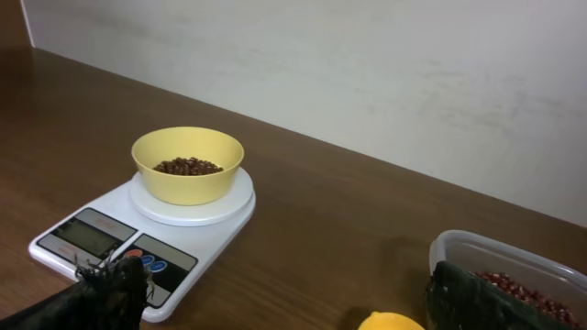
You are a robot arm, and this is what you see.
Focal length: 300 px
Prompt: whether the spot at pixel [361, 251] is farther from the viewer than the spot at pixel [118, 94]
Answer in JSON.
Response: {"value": false}

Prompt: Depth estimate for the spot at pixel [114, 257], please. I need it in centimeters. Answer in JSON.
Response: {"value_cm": 27}

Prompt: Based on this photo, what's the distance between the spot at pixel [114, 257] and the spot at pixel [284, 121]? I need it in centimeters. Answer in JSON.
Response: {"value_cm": 45}

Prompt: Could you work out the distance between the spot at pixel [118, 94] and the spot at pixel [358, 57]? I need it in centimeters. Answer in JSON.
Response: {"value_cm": 52}

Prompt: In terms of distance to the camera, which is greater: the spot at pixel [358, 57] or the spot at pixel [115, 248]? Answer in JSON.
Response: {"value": "spot at pixel [358, 57]"}

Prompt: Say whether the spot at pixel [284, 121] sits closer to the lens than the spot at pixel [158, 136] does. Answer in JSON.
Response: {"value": false}

